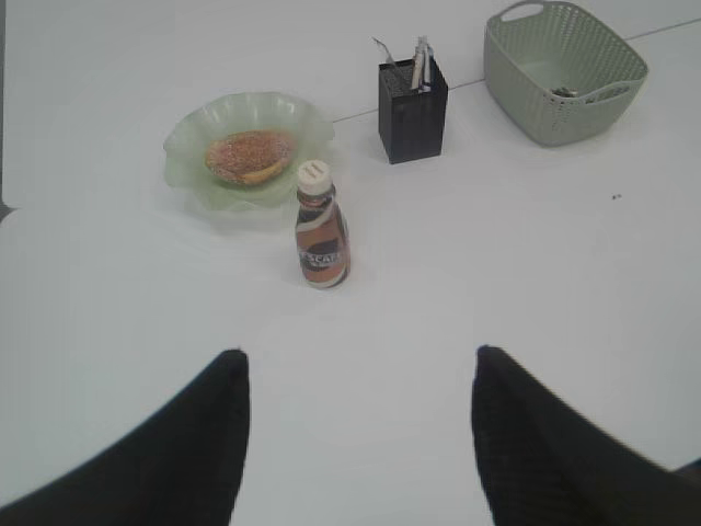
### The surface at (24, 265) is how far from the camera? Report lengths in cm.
65.2 cm or so.

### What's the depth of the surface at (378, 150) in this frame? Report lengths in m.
It's roughly 0.743 m from the lens.

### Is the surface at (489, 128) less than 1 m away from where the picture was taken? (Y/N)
Y

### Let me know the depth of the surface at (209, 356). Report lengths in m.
Around 0.568 m.

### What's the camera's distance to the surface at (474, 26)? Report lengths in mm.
Looks like 907 mm.

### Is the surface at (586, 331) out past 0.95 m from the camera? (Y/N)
N

